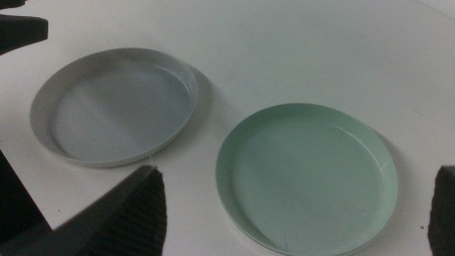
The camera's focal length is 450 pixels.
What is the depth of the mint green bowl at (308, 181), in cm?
44.5
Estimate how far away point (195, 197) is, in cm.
44.7
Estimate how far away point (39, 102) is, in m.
0.522
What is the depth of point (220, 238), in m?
0.415
